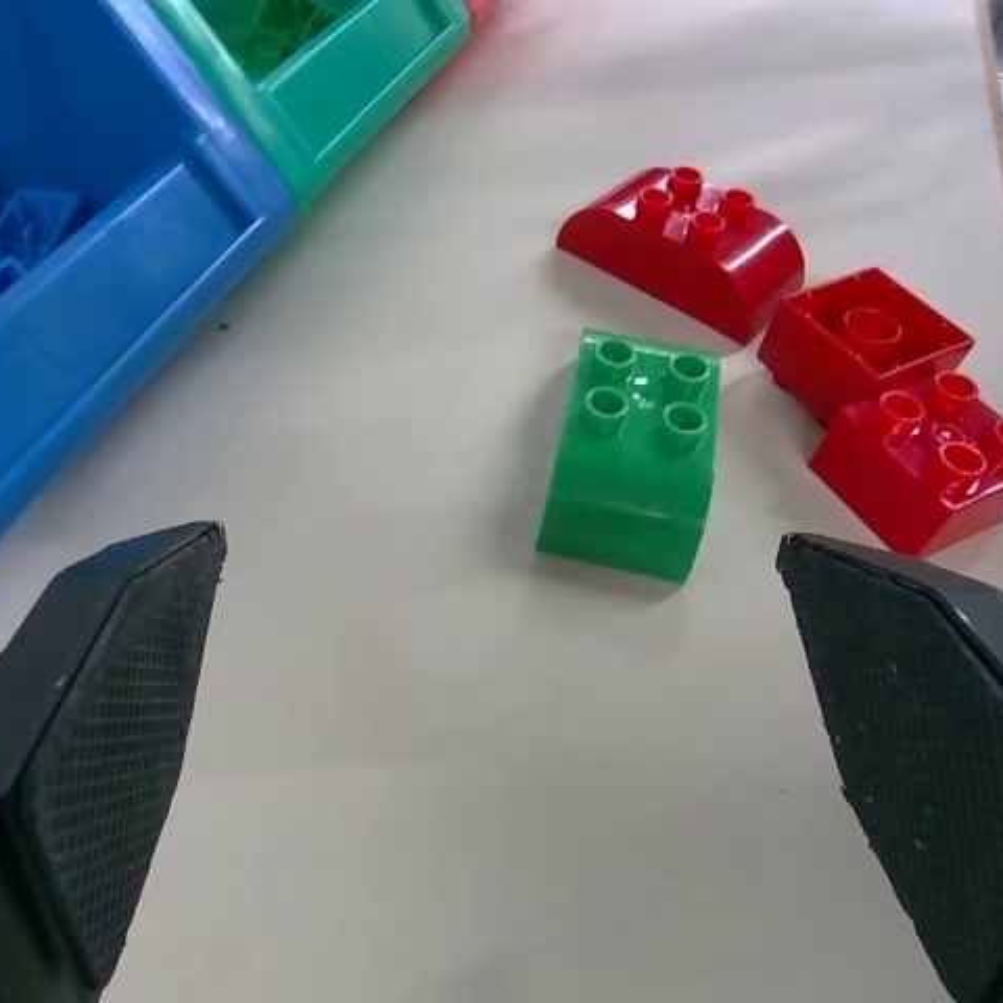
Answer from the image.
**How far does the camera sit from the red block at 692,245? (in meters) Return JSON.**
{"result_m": 0.221}

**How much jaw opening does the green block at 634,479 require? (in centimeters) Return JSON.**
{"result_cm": 3.2}

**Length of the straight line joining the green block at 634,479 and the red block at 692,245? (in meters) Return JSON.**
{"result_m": 0.088}

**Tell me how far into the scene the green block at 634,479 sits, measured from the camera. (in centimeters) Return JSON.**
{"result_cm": 16.9}

